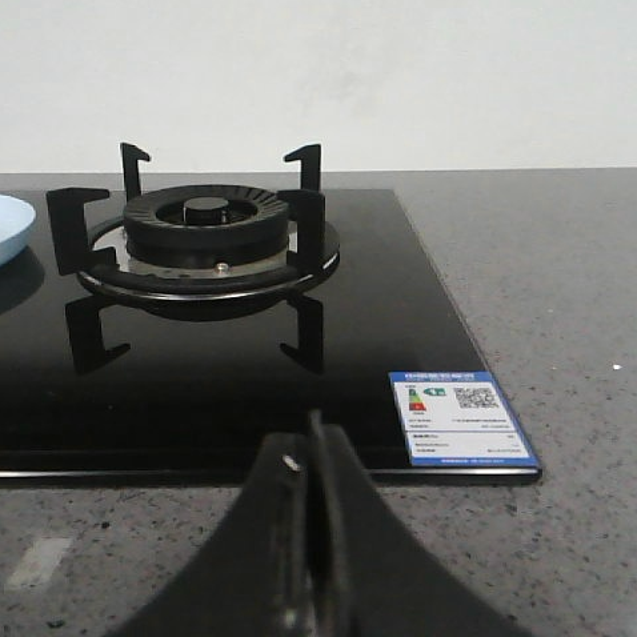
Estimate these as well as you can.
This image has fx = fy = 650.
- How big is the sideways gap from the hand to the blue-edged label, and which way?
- Right by 6.2 centimeters.
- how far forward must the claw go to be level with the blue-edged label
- 13.1 centimeters.
